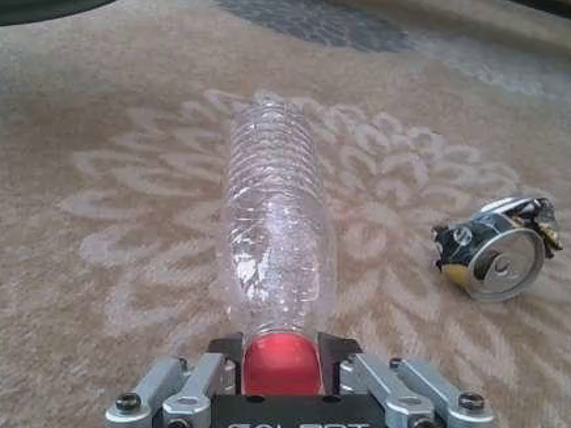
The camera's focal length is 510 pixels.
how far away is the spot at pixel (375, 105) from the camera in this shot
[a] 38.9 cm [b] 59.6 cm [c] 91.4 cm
b
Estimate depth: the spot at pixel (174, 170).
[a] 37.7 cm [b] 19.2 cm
a
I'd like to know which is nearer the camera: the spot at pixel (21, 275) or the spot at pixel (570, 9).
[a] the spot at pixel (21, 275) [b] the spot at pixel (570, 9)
a
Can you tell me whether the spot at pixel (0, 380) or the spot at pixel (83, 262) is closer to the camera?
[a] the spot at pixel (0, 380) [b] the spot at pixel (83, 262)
a
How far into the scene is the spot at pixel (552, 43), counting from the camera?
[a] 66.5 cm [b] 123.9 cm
b
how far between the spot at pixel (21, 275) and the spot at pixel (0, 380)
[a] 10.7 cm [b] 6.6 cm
b
